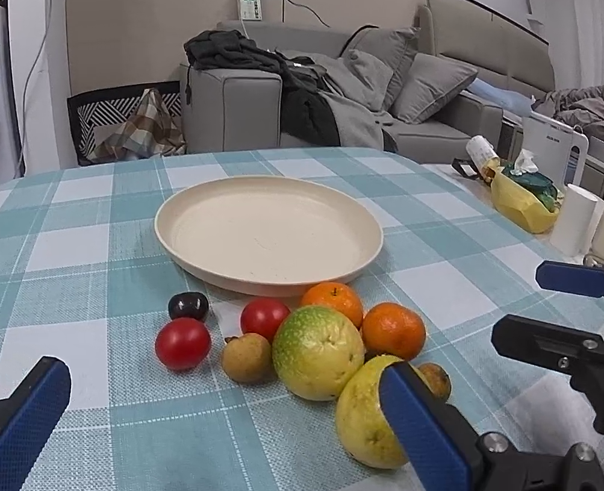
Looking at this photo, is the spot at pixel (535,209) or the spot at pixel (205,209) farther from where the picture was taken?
the spot at pixel (535,209)

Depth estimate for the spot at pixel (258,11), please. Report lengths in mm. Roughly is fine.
around 1460 mm

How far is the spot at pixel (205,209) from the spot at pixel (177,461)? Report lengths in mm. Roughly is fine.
around 254 mm

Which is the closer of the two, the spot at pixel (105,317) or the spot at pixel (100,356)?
the spot at pixel (100,356)

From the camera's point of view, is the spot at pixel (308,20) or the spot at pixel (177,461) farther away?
the spot at pixel (308,20)

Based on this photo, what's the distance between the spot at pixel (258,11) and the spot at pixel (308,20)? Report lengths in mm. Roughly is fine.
around 282 mm

